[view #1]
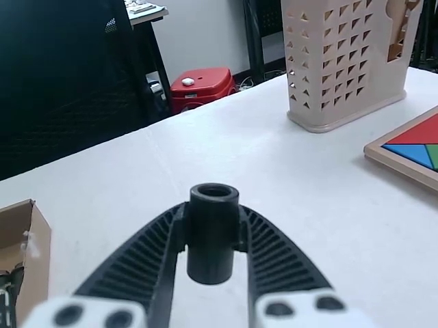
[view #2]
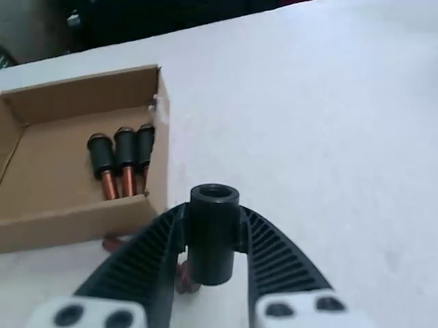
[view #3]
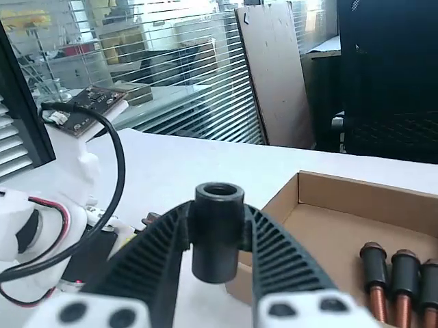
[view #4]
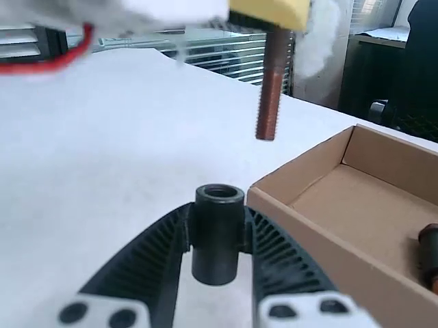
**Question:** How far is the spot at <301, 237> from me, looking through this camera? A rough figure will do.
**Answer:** 16 cm

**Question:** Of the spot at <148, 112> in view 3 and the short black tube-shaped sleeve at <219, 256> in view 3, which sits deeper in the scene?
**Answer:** The spot at <148, 112> in view 3

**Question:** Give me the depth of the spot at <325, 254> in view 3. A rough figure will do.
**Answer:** 27 cm

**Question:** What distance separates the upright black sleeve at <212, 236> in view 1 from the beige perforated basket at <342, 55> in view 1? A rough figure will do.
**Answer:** 24 cm

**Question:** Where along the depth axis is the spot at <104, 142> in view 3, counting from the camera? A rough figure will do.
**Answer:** 67 cm

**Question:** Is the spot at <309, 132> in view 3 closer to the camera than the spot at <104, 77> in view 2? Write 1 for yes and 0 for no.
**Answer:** 0

